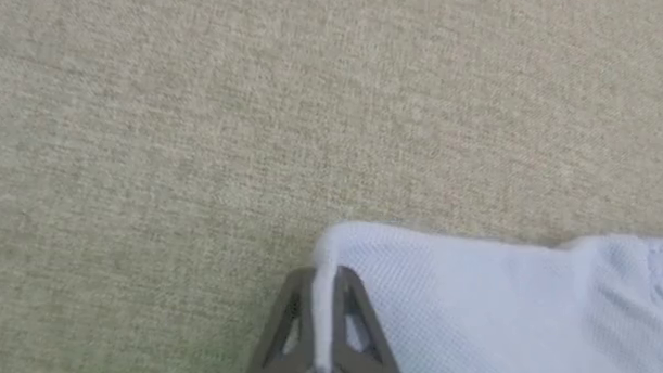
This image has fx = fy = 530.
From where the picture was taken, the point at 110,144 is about 11.7 cm away.
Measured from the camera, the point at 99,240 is 11.0 cm away.
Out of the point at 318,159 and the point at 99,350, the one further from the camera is the point at 318,159.
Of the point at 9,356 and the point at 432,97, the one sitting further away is the point at 432,97.
